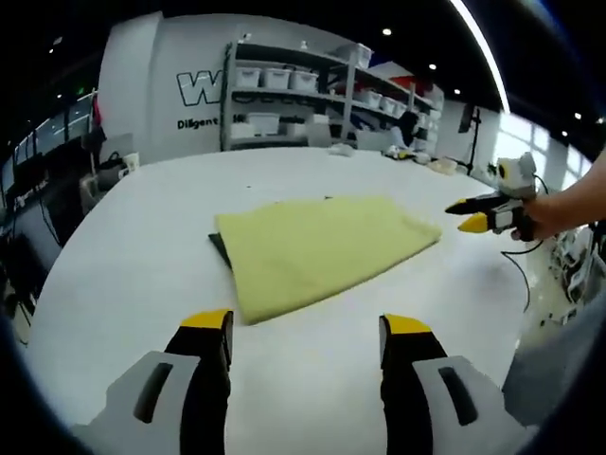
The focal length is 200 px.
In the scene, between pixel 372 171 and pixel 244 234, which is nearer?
pixel 244 234

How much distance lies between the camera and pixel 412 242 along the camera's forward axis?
0.308 meters

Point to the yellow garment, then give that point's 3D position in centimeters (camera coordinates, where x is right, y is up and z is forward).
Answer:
(317, 246), at (1.5, -2.8, 27.5)

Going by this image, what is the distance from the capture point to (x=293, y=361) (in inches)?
5.43

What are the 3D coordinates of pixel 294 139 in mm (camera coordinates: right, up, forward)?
(-138, 1013, 2200)

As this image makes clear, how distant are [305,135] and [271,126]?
425 mm

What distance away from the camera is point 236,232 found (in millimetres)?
284

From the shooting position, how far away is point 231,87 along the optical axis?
151.9 centimetres

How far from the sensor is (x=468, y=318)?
0.551ft

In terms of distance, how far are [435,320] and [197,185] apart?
0.568 metres

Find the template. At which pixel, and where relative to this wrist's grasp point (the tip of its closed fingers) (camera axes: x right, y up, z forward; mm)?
[219, 248], offset (-115, 20, 127)

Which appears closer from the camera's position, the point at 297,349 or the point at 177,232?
the point at 297,349

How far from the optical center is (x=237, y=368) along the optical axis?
0.125 meters

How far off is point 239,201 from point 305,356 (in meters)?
0.329

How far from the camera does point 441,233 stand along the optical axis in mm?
337

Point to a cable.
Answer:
(526, 285)

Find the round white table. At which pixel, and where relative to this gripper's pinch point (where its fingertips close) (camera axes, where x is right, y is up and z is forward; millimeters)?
(143, 246), offset (-251, 19, 110)

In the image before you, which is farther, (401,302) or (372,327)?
(401,302)

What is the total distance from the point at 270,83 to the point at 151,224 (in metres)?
2.097

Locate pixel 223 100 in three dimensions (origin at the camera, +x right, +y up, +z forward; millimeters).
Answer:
(-1031, 1561, 1994)

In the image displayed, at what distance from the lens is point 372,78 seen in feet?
7.741
